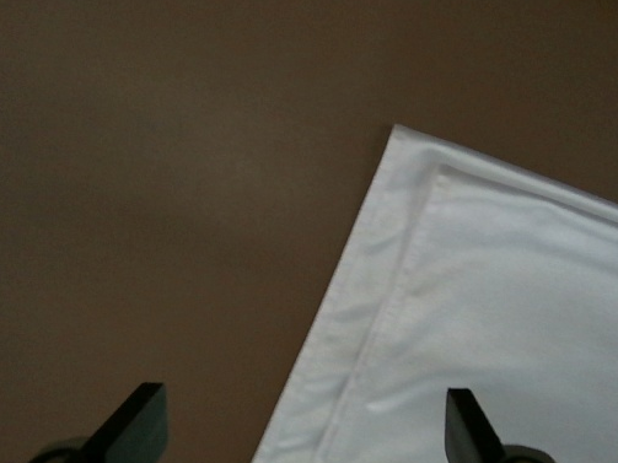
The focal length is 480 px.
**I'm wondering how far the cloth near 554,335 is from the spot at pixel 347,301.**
0.152 metres

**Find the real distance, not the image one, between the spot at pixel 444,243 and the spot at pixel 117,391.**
0.282 metres

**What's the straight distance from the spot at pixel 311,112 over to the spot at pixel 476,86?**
0.122 metres

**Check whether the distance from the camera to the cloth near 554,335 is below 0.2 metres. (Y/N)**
N

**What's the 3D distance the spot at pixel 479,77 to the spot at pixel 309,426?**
0.290 metres

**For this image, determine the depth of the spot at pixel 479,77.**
0.339 metres

